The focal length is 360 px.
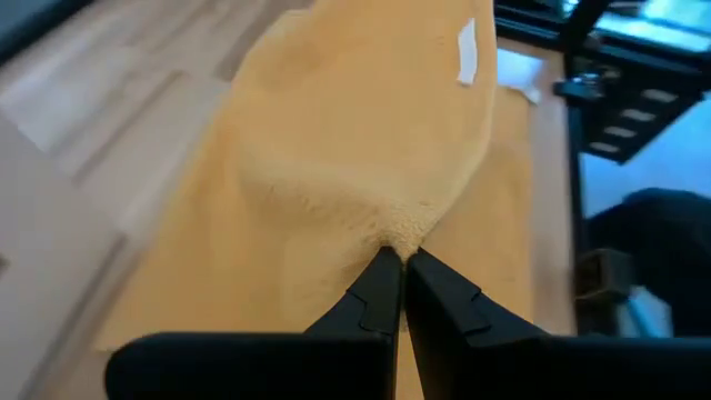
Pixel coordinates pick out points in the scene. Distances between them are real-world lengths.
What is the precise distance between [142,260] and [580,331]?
0.418 m

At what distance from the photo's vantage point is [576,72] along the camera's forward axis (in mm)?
576

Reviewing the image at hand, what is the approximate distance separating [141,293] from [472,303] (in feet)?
1.098

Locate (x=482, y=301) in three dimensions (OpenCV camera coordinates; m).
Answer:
(0.024, 0.019, 0.070)

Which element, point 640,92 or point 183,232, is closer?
point 183,232

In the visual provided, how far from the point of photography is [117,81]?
18.06 inches

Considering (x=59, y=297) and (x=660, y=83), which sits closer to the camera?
(x=59, y=297)

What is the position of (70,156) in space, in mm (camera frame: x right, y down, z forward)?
(-315, -52, 388)

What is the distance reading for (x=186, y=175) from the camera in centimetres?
38.8

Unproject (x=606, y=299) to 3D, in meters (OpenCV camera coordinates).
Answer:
(0.228, 0.089, 0.328)

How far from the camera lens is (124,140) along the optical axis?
16.08 inches

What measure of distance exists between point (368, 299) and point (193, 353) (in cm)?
4.1

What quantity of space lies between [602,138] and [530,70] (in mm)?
271

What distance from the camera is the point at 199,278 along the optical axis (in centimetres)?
31.6

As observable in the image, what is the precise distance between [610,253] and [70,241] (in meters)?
0.468

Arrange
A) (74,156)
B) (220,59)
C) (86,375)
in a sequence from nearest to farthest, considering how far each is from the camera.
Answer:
(86,375) < (74,156) < (220,59)

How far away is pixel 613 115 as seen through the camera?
2.173 ft

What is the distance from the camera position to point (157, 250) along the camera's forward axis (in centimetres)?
33.9

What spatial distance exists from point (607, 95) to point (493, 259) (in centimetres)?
47.7

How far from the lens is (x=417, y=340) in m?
0.087

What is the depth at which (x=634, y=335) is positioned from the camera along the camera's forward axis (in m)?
0.310

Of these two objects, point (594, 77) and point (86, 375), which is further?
point (594, 77)

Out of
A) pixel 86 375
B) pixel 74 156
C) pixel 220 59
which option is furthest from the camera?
pixel 220 59
